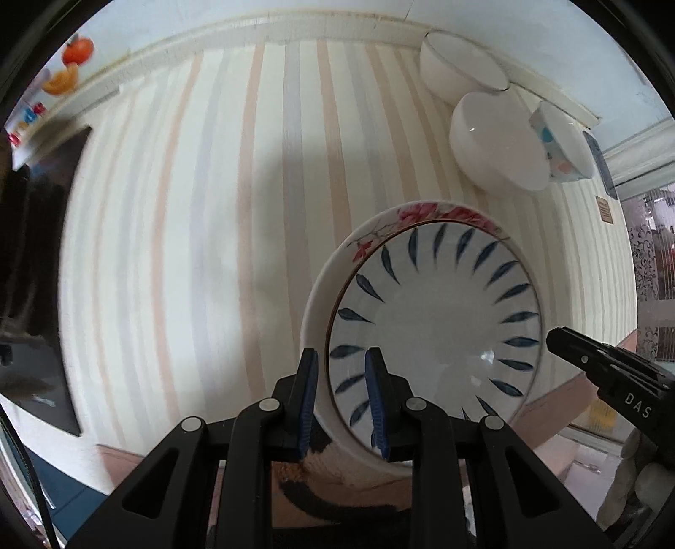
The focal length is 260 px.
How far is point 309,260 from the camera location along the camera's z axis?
192mm

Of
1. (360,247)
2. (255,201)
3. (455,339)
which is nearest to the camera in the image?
(360,247)

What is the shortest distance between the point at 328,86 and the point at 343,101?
0.095ft

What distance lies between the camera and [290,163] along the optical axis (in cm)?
19.9

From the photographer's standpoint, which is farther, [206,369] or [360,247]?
[206,369]

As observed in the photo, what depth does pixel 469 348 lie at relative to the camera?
0.170 meters

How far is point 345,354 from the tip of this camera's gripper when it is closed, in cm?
1.8

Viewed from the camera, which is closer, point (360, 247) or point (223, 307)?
point (360, 247)

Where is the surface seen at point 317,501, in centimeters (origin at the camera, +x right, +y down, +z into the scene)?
(-1.9, 18.4, 16.4)

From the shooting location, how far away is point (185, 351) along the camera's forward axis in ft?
0.564

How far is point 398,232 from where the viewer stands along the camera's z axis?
0.494 feet

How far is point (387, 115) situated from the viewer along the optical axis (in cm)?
21.8

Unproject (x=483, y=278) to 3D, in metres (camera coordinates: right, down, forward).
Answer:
(0.107, -0.006, 0.170)

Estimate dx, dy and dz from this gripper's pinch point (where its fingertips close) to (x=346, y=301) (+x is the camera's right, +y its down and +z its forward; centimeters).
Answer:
(0.4, -2.7, 1.3)

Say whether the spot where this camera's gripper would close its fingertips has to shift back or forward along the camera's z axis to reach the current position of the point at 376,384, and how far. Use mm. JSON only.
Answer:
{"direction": "back", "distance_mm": 44}

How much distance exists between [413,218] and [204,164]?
0.602 feet

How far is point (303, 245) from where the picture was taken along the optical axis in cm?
19.2

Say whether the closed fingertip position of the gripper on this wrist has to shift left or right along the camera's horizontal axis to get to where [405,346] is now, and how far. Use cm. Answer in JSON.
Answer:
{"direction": "right", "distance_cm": 4.4}

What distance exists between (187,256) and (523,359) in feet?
0.909

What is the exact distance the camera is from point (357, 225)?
0.654ft

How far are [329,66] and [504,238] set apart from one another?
261mm

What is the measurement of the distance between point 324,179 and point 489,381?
0.683 feet

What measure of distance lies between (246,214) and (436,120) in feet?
0.725

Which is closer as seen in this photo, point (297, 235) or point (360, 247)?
point (360, 247)

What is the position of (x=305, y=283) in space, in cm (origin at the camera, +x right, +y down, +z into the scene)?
(-2.5, -0.2, 18.9)

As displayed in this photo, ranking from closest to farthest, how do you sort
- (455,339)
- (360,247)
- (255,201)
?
(360,247), (455,339), (255,201)

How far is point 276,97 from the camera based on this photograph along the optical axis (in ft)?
0.674
